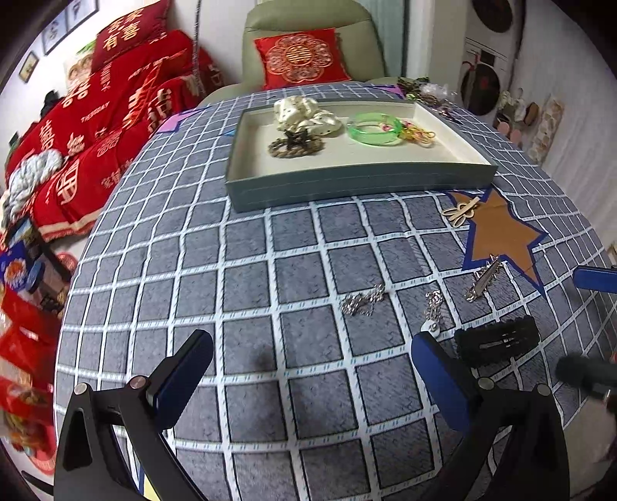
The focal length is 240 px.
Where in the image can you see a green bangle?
[374,128]

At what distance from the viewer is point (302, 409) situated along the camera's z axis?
4.56 inches

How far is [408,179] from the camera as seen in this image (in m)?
0.201

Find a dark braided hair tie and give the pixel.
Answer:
(294, 146)

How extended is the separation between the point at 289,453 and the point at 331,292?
10.6 centimetres

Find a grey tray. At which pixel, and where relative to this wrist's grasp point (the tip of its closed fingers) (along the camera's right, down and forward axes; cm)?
(358, 180), offset (4.2, -10.7, 6.7)

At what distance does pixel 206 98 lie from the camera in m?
0.697

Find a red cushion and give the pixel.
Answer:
(304, 58)

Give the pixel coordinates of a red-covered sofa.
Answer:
(96, 127)

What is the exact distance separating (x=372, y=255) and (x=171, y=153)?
35.4 centimetres

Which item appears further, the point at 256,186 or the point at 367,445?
the point at 256,186

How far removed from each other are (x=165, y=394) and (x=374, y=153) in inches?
11.37

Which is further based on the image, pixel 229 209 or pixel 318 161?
pixel 318 161

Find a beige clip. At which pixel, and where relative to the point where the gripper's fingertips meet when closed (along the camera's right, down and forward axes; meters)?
[461, 210], offset (0.146, -0.087, 0.065)

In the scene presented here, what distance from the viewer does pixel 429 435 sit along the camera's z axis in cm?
9.9

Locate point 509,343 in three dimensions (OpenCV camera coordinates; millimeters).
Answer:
(144, 58, 121)

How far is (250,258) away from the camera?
0.582 feet

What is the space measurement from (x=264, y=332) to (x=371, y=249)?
0.099m

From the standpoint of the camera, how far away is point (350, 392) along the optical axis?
12.0 centimetres

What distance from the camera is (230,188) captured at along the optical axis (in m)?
0.183

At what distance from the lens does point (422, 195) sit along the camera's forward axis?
0.676 feet

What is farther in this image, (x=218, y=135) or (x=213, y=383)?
(x=218, y=135)

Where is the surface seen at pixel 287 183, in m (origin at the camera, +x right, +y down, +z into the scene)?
(-0.020, -0.066, 0.189)
